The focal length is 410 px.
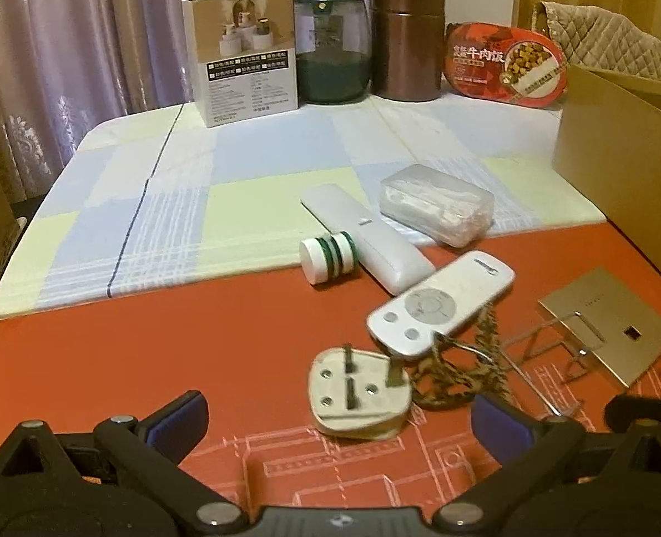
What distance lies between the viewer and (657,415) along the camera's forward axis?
11.7 centimetres

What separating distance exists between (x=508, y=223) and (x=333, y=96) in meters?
0.338

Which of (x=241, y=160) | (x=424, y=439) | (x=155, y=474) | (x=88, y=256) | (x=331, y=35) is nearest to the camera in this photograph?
(x=155, y=474)

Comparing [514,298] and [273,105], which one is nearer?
[514,298]

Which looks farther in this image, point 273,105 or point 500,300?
point 273,105

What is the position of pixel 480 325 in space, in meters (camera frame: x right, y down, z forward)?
(0.093, 0.035, 0.244)

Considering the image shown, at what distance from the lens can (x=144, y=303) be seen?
28.0 centimetres

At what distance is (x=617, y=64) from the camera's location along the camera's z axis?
2.083ft

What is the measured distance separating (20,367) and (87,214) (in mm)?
189

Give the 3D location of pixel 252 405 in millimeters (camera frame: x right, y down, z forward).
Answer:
(-43, 74, 215)

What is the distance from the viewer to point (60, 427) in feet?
0.652

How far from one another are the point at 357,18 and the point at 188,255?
1.363 feet

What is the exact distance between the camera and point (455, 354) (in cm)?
23.5

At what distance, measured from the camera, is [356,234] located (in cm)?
30.4

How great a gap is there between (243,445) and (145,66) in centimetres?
137.0

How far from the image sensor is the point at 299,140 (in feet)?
1.548

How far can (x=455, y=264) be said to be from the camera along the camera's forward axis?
280 mm

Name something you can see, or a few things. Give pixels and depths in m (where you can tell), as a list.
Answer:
- white remote (440,311): 0.245 m
- white plug (358,394): 0.195 m
- clear packet (438,211)
- small green-banded cap (328,258): 0.274 m
- table (141,342): 0.251 m
